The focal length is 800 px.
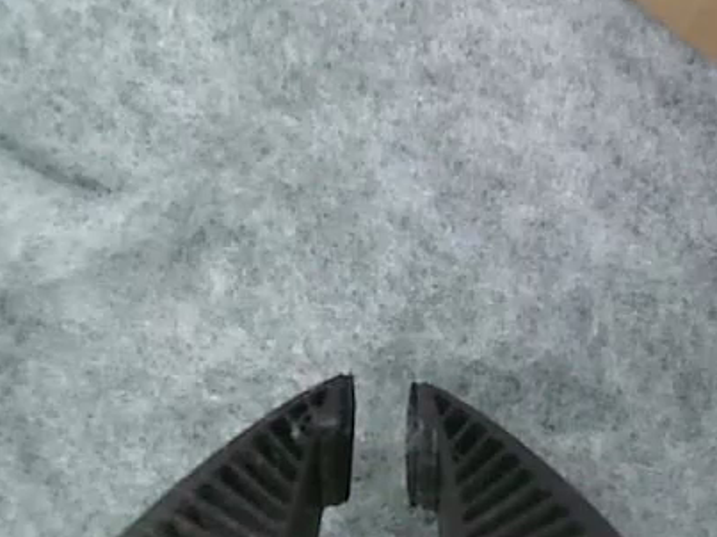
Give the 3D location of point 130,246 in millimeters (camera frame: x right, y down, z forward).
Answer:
(-41, -4, 149)

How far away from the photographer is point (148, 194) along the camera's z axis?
0.494ft

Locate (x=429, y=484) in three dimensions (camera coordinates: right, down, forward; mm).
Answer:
(10, 32, 117)

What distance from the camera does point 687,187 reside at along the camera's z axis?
0.494ft

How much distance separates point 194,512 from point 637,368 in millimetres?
86

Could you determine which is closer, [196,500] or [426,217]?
[196,500]

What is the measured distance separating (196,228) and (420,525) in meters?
0.067

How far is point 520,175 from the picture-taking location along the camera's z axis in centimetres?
15.1

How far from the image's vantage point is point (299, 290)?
0.148 meters

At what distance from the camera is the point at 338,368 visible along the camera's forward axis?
5.78 inches

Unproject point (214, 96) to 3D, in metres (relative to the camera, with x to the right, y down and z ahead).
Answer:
(-0.026, -0.032, 0.153)

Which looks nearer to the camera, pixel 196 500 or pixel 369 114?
pixel 196 500

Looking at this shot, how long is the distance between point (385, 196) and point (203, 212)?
33 millimetres

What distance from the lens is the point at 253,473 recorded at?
0.109 m

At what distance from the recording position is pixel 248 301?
5.81 inches

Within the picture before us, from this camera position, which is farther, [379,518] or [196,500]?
[379,518]

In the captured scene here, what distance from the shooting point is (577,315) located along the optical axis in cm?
14.7

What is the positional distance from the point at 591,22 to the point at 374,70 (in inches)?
1.74

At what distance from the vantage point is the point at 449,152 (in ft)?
0.497

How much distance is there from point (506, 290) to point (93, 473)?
0.080m

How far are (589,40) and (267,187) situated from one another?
69mm
